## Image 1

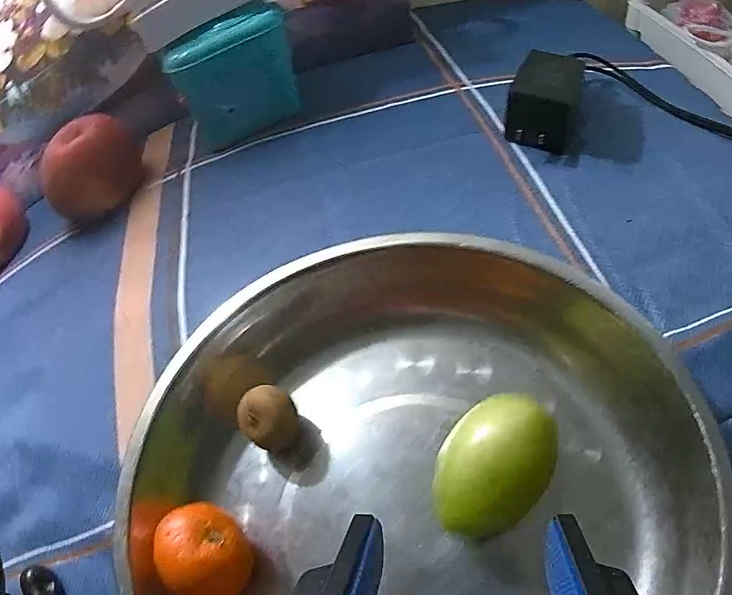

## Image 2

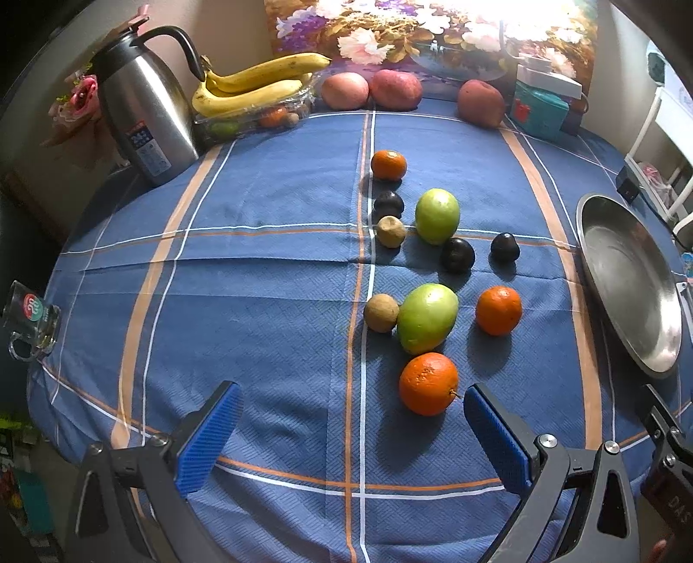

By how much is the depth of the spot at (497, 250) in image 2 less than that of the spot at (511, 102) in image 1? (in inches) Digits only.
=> 2.1
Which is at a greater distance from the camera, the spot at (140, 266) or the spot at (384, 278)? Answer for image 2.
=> spot at (140, 266)
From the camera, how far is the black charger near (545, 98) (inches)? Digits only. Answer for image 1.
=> 9.5
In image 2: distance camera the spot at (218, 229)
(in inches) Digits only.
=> 9.7
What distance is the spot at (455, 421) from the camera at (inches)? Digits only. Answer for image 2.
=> 6.3
